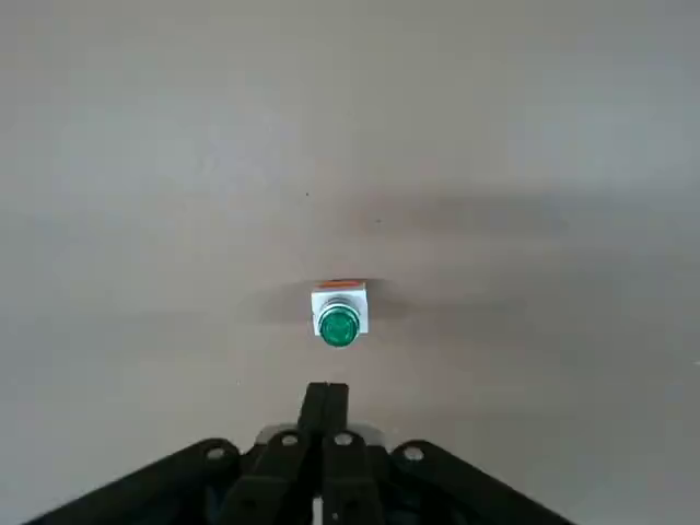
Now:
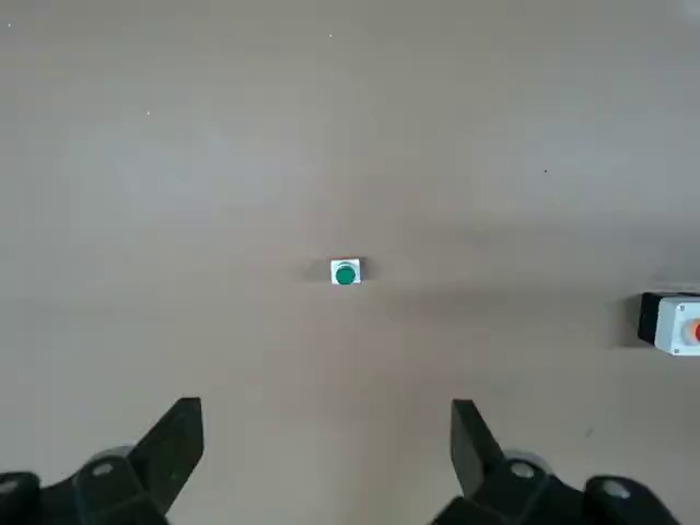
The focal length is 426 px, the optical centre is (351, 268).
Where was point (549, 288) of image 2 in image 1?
out of view
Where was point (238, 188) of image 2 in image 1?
[137, 156]
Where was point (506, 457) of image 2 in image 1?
on the gripper
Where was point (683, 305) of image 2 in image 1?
out of view
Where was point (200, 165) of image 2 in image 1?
[62, 113]
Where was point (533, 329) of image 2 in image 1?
[671, 402]
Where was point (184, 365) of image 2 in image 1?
[62, 469]
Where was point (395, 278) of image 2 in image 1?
[430, 317]
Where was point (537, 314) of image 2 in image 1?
[680, 376]
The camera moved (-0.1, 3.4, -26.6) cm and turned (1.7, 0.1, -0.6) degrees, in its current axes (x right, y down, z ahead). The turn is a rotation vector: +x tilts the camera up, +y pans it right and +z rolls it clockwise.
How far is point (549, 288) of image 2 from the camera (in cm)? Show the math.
In image 1: out of view, so can't triangulate
Depth by eye: about 59.7 cm
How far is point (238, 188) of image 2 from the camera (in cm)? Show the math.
In image 1: (137, 156)
Lens distortion: small
Without the rotation = (137, 156) rotated by (-1.7, -0.1, 0.6) degrees = (139, 167)
Disparity in x = 139 - 238 = -99 px
Pixels from centre = 139 - 351 = -212 px
Depth = (focal length * move right - pixels from centre * move ahead) / disparity = (426 * (-0.1) - (-212) * (-26.6)) / (-99) = (-42.6 - 5639.2) / (-99) = -5681.8 / (-99) = 57.4 cm
